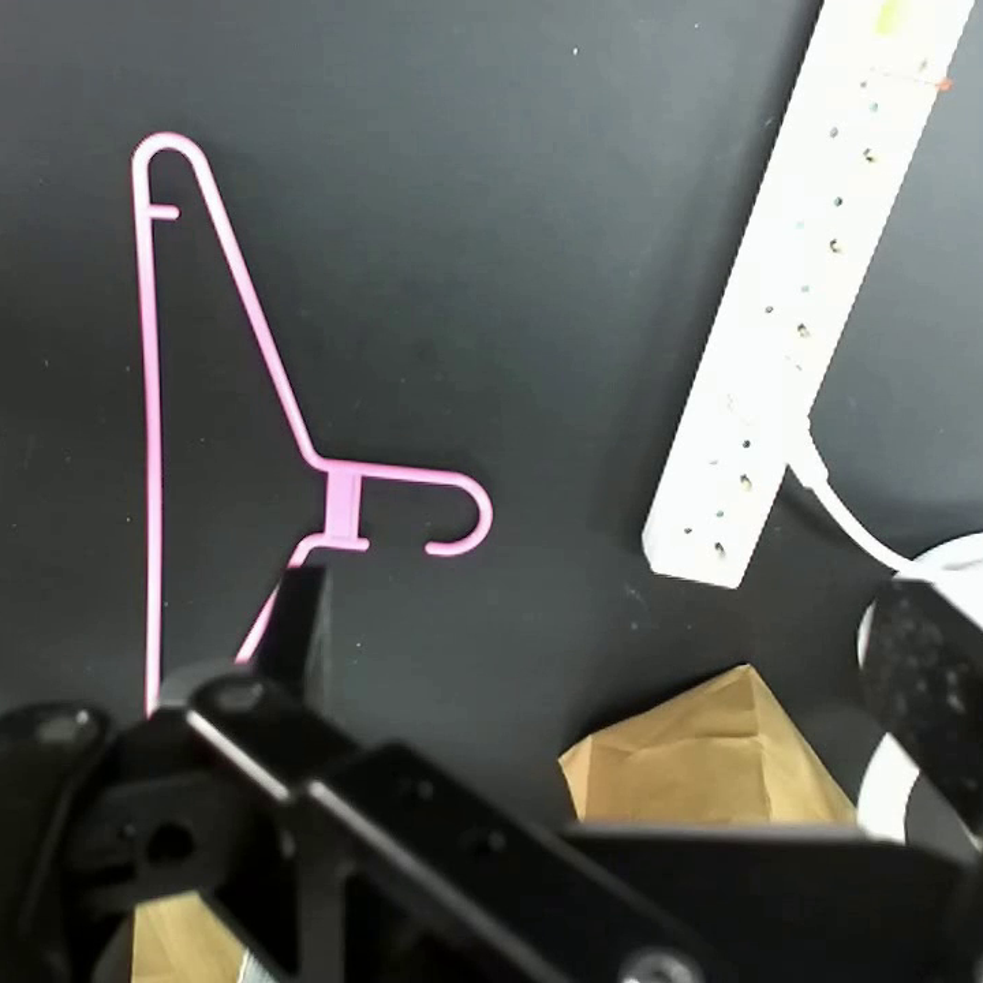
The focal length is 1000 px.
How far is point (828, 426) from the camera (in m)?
0.547
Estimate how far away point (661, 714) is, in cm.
60.7
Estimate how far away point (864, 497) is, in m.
0.564
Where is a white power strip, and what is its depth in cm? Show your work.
Pixel: (868, 83)
Endpoints: (736, 259), (854, 300)
Size in pixels = sqrt((854 - 736)^2 + (300 - 259)^2) = 125 px
Physical size ≈ 5.9 cm
Distance from the camera = focal length * physical size / size in pixels = 1000 * 5.9 / 125 = 47.2 cm
